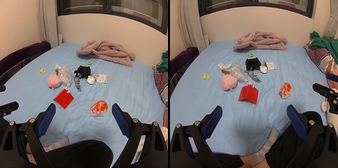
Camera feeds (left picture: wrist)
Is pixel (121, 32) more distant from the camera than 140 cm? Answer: no
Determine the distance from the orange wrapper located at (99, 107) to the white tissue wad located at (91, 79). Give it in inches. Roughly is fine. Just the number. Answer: 9
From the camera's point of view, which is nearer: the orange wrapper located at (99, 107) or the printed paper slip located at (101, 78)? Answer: orange wrapper
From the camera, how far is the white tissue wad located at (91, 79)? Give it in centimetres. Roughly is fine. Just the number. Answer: 54
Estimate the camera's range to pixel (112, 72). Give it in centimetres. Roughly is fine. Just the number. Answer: 63
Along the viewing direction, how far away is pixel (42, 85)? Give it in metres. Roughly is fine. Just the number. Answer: 0.54
